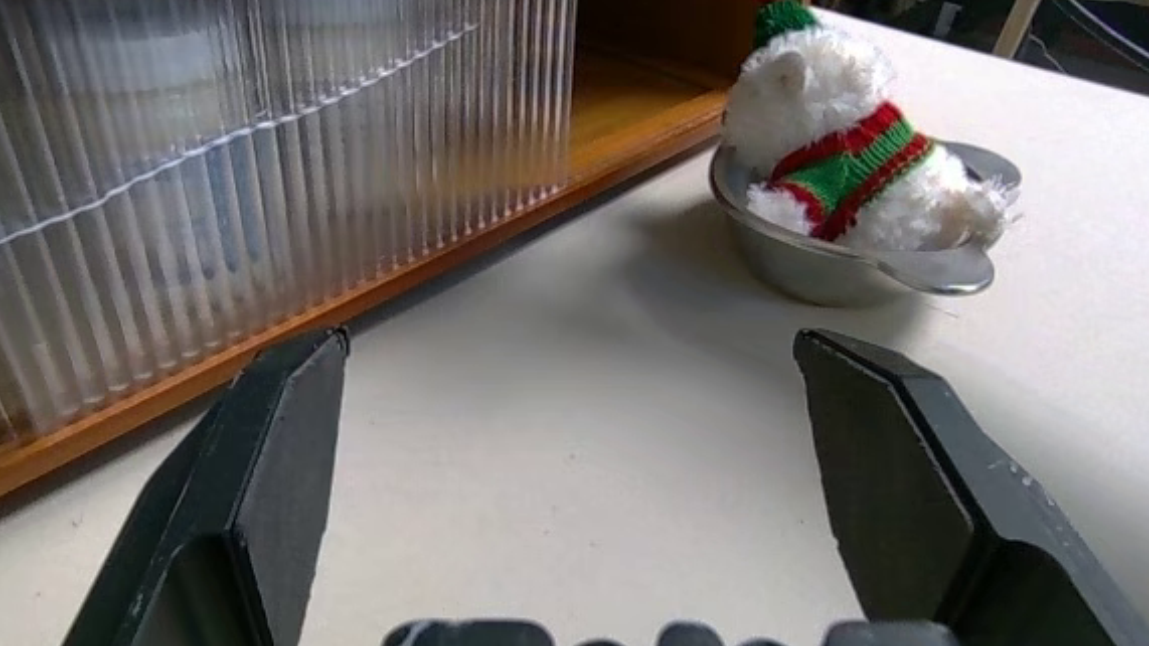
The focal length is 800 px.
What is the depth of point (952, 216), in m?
0.315
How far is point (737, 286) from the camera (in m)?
0.329
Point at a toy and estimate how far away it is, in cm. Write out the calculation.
Position in the image: (848, 172)
Endpoints: (764, 218), (890, 96)
Apparent size = √((890 - 764)² + (218 - 96)²) = 175 px
True size ≈ 7.7 cm
Depth = focal length · true size / apparent size = 800 · 7.7 / 175 = 35.2 cm
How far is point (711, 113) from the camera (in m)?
0.435
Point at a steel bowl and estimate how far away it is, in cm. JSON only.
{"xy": [819, 272], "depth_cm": 31.4}
